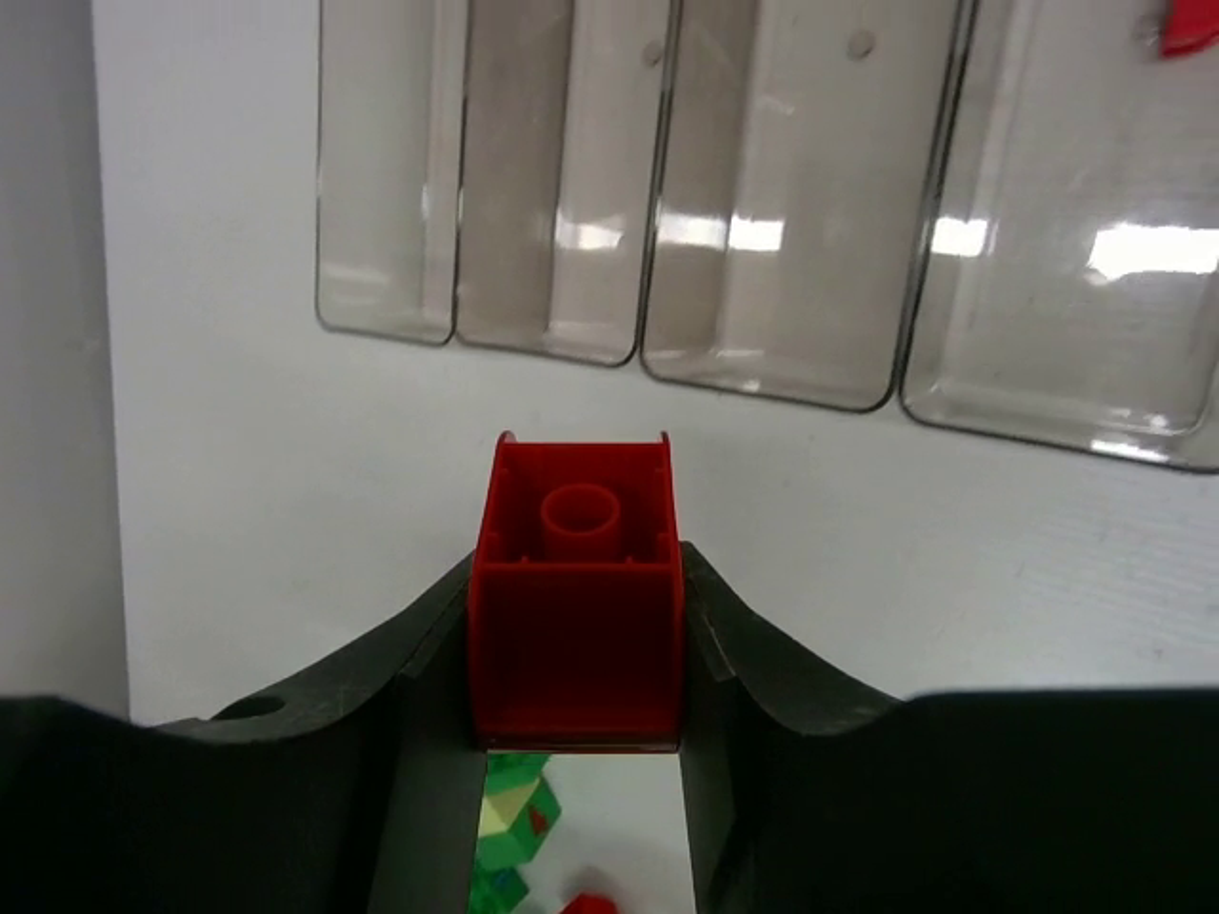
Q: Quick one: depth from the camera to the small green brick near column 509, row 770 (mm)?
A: Around 330 millimeters.
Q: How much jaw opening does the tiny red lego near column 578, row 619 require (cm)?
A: Around 3.2 centimeters.
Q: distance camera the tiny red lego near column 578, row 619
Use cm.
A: Around 11.4 centimeters.
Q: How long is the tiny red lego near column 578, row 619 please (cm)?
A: Around 5.3 centimeters.
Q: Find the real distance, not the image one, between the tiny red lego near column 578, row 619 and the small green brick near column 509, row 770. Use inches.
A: Around 9.7 inches.
